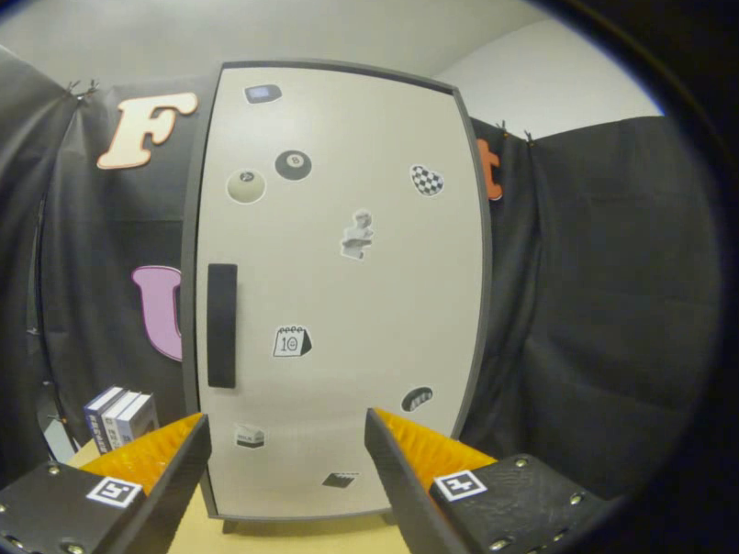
Tell me the distance between the camera and the point at (265, 215).
Answer:
I'd say 31.1 cm.
What's the length of the vector from the point at (169, 113) to the point at (248, 75)?
Answer:
About 57.2 cm apart.
Taking the point at (200, 312) as the reference, how far behind it is the point at (156, 226) in depth?
Answer:
I'd say 34.0 cm.
